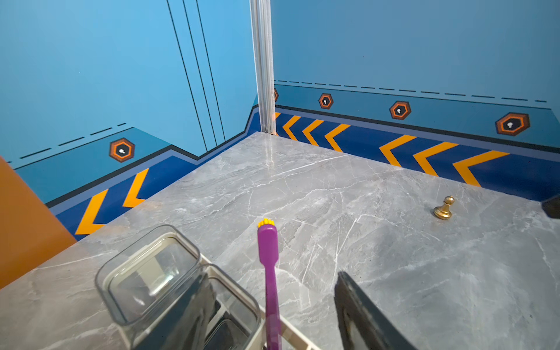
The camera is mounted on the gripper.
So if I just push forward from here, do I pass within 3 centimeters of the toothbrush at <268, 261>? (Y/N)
Y
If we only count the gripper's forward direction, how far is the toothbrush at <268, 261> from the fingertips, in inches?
0.9
